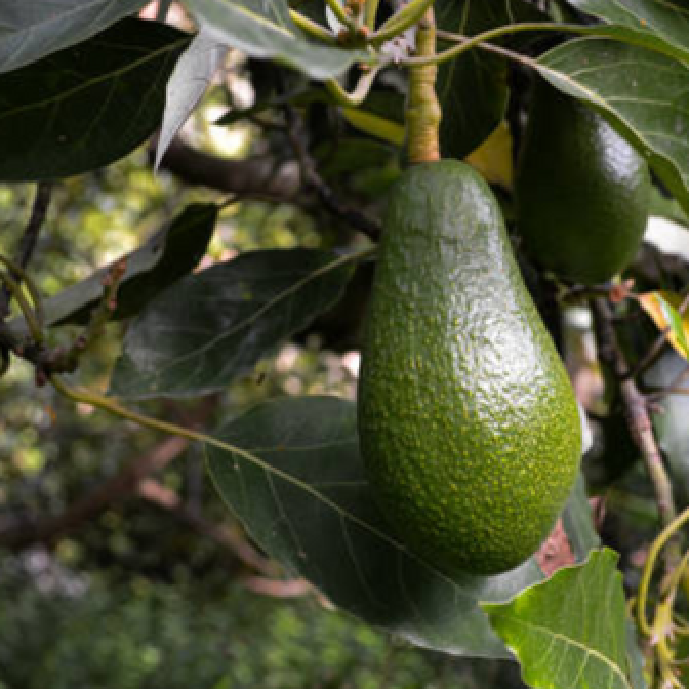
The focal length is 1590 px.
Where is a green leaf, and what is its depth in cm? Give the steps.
Pixel: (345, 525)
Edges: (230, 423), (501, 657)
Span in the image = sqrt((501 - 230)^2 + (657 - 423)^2) = 358 px
Actual span: about 11.5 cm
Distance from the camera = focal length * actual span / span in the image = 1590 * 11.5 / 358 = 51.1 cm
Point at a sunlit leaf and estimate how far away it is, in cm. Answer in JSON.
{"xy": [579, 649], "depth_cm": 43.0}
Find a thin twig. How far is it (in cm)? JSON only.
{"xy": [25, 255], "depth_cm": 61.1}
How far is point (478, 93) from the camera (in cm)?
53.2
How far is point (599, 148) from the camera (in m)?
0.524
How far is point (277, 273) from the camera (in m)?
0.606
